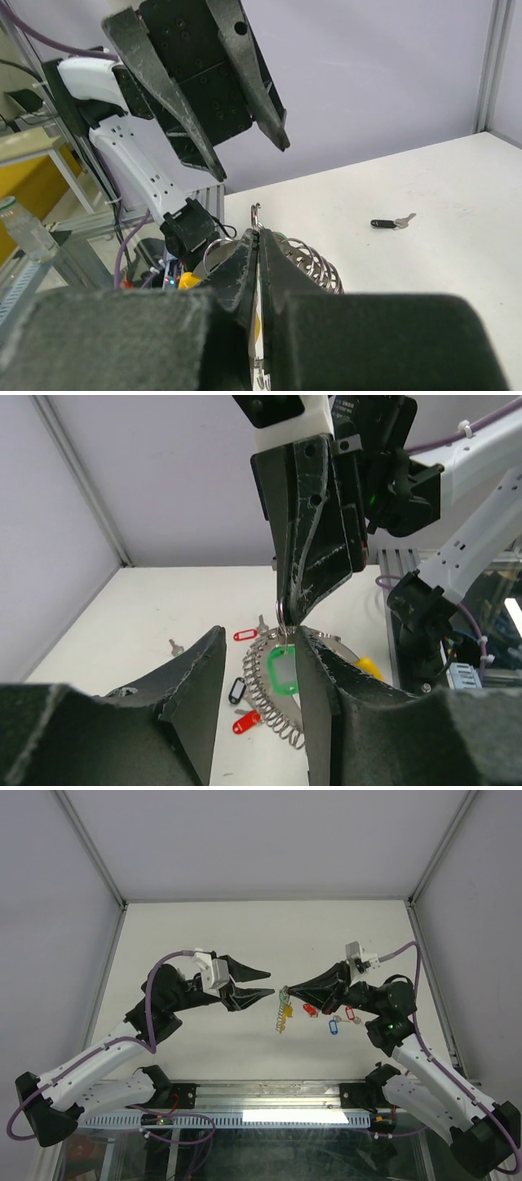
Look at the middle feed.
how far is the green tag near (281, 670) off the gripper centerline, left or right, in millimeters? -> 12 right
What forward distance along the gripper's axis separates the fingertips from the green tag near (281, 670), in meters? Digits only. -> 0.007
